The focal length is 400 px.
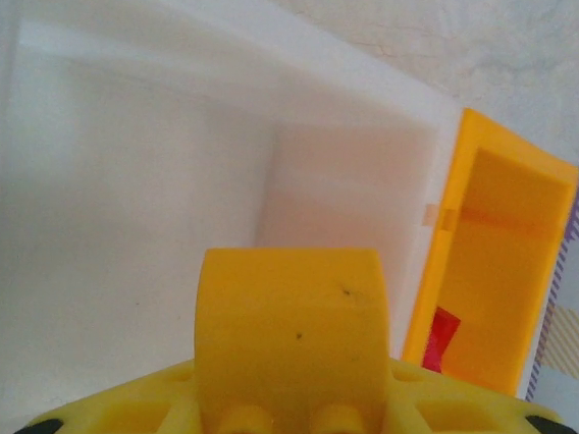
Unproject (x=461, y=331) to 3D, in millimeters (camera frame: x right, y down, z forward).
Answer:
(99, 66, 228)

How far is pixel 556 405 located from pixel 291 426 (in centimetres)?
62.1

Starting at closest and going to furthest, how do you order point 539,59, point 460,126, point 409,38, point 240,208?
1. point 460,126
2. point 240,208
3. point 409,38
4. point 539,59

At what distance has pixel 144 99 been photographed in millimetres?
135

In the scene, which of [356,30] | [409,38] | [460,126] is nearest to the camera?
[460,126]

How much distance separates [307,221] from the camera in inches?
5.99

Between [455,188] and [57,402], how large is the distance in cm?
15.3

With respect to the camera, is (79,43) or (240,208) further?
(240,208)

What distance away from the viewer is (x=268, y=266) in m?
0.072

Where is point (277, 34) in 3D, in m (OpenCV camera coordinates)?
(-0.002, -0.038, 0.083)

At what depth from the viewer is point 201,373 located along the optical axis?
0.065 m

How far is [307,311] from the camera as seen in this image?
0.218ft

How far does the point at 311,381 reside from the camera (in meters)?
0.067

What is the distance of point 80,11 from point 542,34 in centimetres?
32.7

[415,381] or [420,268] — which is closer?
[415,381]

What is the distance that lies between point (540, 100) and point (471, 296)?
20.4 centimetres

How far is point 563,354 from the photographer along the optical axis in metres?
0.513

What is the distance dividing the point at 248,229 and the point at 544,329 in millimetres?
524

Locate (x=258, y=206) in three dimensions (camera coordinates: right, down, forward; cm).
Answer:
(-1.3, -0.5, 17.3)

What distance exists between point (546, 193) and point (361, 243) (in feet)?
0.384

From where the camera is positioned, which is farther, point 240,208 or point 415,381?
point 240,208

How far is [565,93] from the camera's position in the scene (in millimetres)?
356

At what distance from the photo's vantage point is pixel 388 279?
0.122 meters
